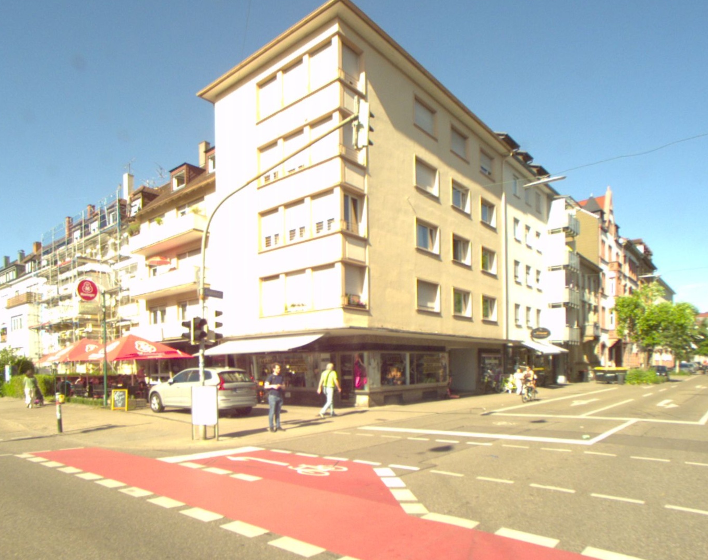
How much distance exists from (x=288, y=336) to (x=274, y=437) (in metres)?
7.39

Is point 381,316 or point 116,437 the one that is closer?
point 116,437

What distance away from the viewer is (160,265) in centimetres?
2707

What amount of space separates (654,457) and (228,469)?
25.0 feet

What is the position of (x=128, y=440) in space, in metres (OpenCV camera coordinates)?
(-5.67, 3.93, 10.75)

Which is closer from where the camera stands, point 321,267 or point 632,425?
point 632,425

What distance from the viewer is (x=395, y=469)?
25.3 ft

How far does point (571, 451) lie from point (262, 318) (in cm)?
1339

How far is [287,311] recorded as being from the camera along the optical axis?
19.2m

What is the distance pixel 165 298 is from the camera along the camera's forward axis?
27493mm

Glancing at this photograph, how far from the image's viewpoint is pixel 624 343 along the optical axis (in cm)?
6116

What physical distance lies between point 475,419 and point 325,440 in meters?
6.31

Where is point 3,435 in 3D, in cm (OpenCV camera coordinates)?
(-991, 422, 1159)

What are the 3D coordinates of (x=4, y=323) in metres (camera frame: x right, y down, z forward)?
(-34.66, 3.82, 42.51)

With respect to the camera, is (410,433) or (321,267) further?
(321,267)

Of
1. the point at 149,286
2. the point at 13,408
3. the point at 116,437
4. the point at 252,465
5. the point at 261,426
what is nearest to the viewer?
the point at 252,465

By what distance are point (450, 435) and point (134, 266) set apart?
25230 mm

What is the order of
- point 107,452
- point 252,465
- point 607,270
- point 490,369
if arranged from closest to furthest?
point 252,465
point 107,452
point 490,369
point 607,270

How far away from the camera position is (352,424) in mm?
14025

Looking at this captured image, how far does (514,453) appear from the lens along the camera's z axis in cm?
922

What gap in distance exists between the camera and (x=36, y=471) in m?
6.94

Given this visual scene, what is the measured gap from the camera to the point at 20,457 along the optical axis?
815 cm

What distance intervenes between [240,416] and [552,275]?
30.0 meters
